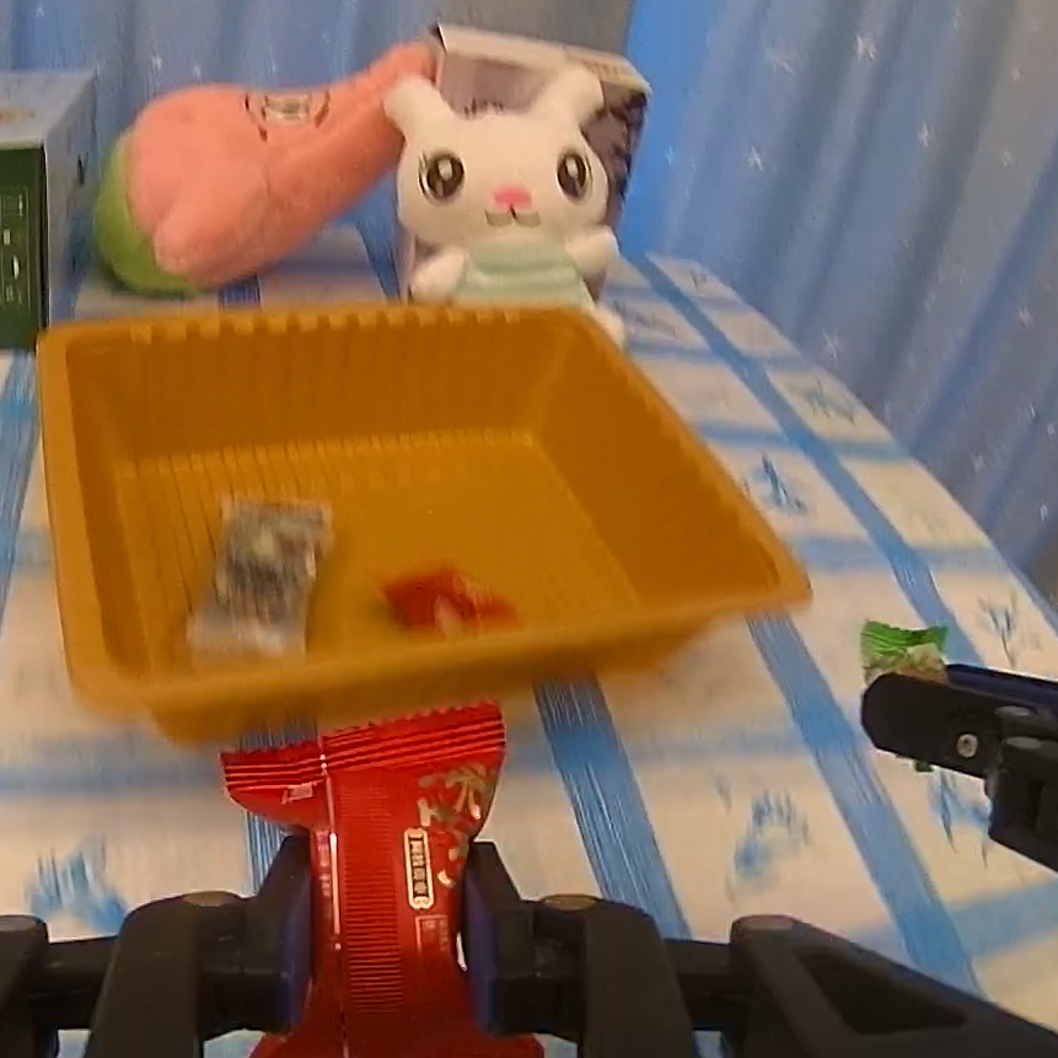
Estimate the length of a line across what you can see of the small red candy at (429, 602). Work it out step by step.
Actual size ≈ 4.2 cm
Edge pixels: (388, 608), (494, 594)
Size in the image = √((494 - 388)² + (608 - 594)²) = 107 px
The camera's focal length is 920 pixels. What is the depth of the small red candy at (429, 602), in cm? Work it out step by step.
Depth = focal length × actual size / size in the image = 920 × 4.2 / 107 = 36.1 cm
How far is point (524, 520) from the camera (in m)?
0.425
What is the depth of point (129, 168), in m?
0.503
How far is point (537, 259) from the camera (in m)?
0.481
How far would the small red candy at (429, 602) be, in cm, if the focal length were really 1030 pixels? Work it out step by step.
Depth = focal length × actual size / size in the image = 1030 × 4.2 / 107 = 40.4 cm
